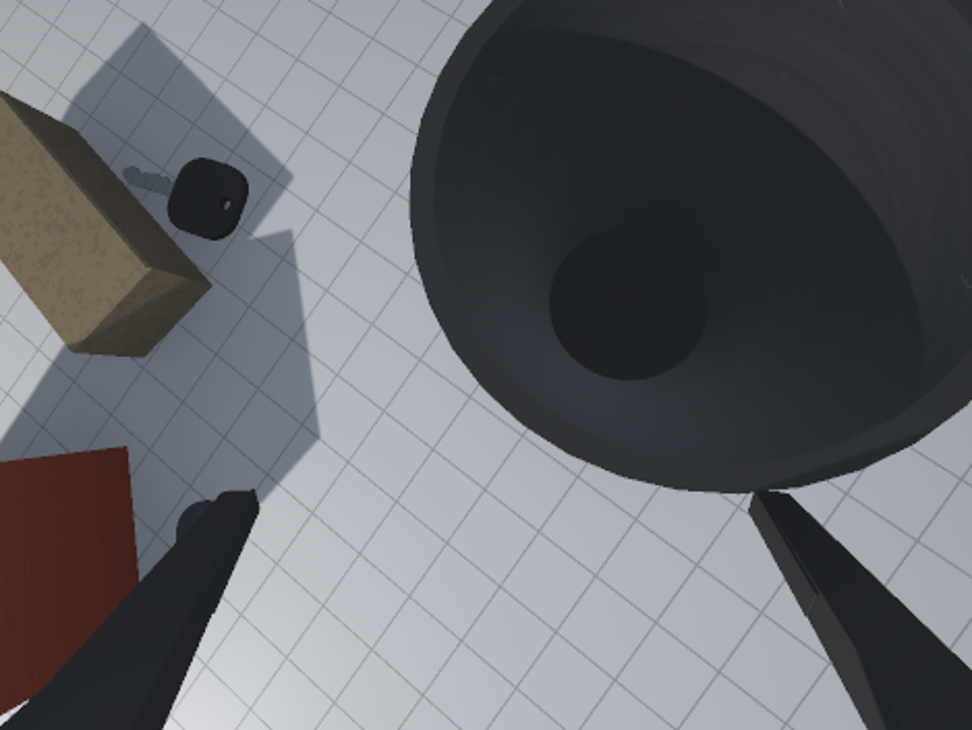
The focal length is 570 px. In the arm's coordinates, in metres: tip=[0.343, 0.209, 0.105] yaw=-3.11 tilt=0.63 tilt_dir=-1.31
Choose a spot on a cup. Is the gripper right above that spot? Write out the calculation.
Cup: pixel (736, 195)
Where the gripper would land if it went straight down: (523, 467)
Error right in the image: about 0.047 m
Error up in the image: about 0.060 m
Image right, in the arm's axes = (cos(yaw), sin(yaw)) = (cos(-3.11), sin(-3.11)) = (-1.000, -0.032)
Image up, in the arm's axes = (-sin(yaw), cos(yaw)) = (0.032, -1.000)
Move = error right * image right + error up * image up = 0.047 * (-1.000, -0.032) + 0.060 * (0.032, -1.000) = (-0.045, -0.062) m
Target = tip + move = (0.343, 0.209) + (-0.045, -0.062) = (0.298, 0.147) m
Length of the move = sqrt((-0.045)^2 + (-0.062)^2) = 0.077 m
Lined up (within 0.02 m)? 0.077 >= 0.02, so no
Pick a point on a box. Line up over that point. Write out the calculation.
Box: pixel (69, 231)
Where the gripper would land if it went straight down: (523, 467)
Error right in the image: about -0.122 m
Error up in the image: about 0.064 m
Image right, in the arm's axes = (cos(yaw), sin(yaw)) = (cos(-3.11), sin(-3.11)) = (-1.000, -0.032)
Image up, in the arm's axes = (-sin(yaw), cos(yaw)) = (0.032, -1.000)
Move = error right * image right + error up * image up = -0.122 * (-1.000, -0.032) + 0.064 * (0.032, -1.000) = (0.124, -0.060) m
Target = tip + move = (0.343, 0.209) + (0.124, -0.060) = (0.467, 0.149) m
Length of the move = sqrt(0.124^2 + (-0.060)^2) = 0.138 m
Lined up already (within 0.02 m)? 0.138 >= 0.02, so no
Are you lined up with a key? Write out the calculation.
Key: pixel (199, 195)
Where the gripper would land if it went straight down: (523, 467)
Error right in the image: about -0.101 m
Error up in the image: about 0.081 m
Image right, in the arm's axes = (cos(yaw), sin(yaw)) = (cos(-3.11), sin(-3.11)) = (-1.000, -0.032)
Image up, in the arm's axes = (-sin(yaw), cos(yaw)) = (0.032, -1.000)
Move = error right * image right + error up * image up = -0.101 * (-1.000, -0.032) + 0.081 * (0.032, -1.000) = (0.104, -0.078) m
Target = tip + move = (0.343, 0.209) + (0.104, -0.078) = (0.447, 0.131) m
Length of the move = sqrt(0.104^2 + (-0.078)^2) = 0.130 m
Lined up (within 0.02 m)? 0.130 >= 0.02, so no
